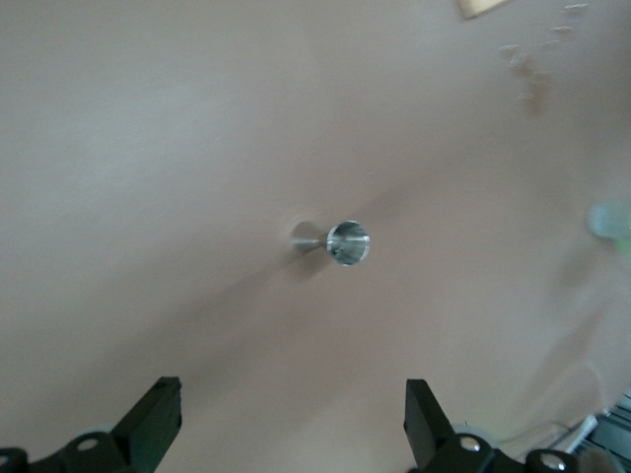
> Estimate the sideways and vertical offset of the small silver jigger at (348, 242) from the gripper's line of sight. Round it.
Right by 4 cm, then up by 4 cm
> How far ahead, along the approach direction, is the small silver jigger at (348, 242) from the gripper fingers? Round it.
Roughly 25 cm
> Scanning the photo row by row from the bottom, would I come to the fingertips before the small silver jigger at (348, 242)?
Yes
